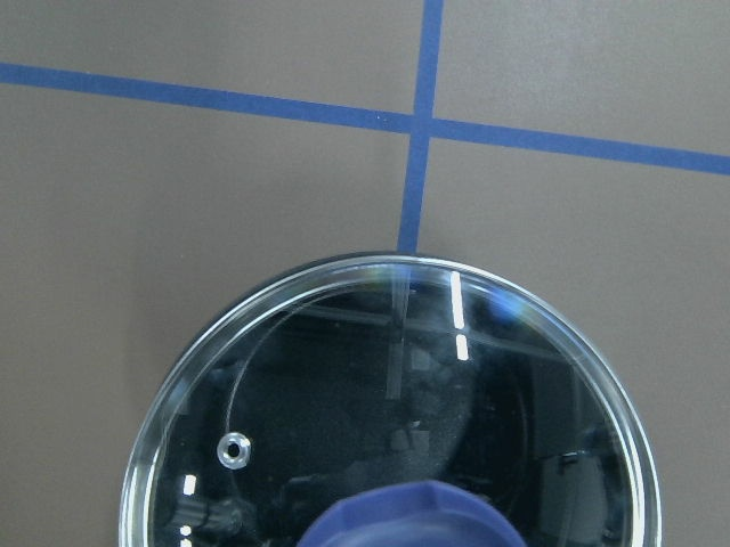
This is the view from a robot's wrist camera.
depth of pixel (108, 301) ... 26.6cm
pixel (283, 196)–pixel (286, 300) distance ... 9.0cm
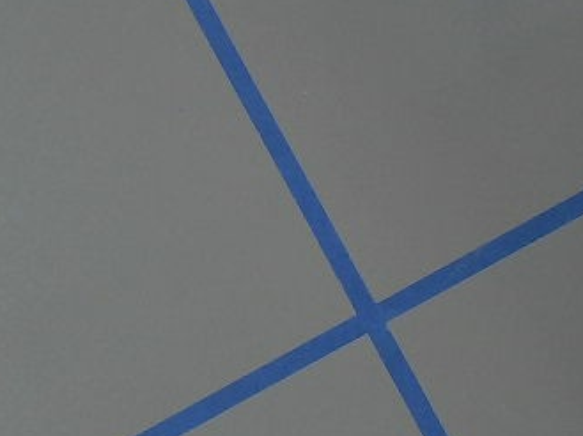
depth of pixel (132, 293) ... 39.2cm
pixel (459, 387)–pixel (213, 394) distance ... 11.4cm
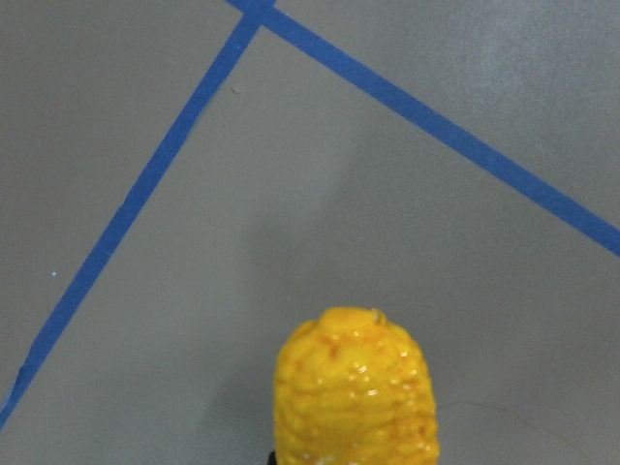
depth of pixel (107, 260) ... 22.4cm
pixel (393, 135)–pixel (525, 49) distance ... 7.2cm
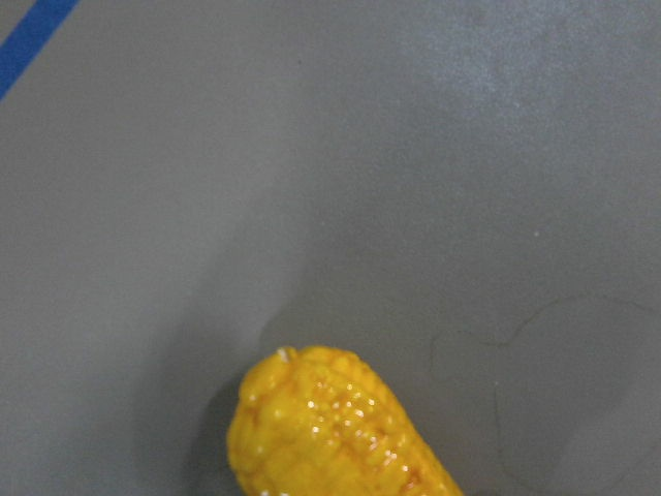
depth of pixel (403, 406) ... 15.4cm
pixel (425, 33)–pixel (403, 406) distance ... 11.8cm
